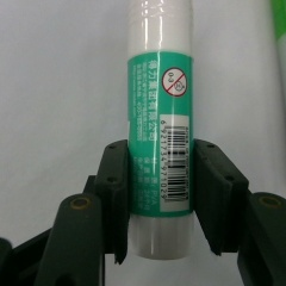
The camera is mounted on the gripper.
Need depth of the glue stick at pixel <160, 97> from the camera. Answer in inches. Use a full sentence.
Along the camera's viewing axis, the glue stick at pixel <160, 97> is 3.1 inches out.
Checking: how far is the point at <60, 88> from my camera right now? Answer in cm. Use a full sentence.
From the viewpoint of this photo, the point at <60, 88> is 13.5 centimeters away.
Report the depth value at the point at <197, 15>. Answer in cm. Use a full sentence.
The camera is separated from the point at <197, 15> by 13.5 centimeters.
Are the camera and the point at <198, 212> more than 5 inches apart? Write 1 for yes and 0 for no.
0
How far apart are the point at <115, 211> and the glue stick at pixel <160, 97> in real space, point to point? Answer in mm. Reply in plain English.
Straight-line distance, the point at <115, 211> to the glue stick at pixel <160, 97>: 36 millimeters.
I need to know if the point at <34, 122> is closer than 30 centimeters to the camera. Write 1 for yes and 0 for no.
1
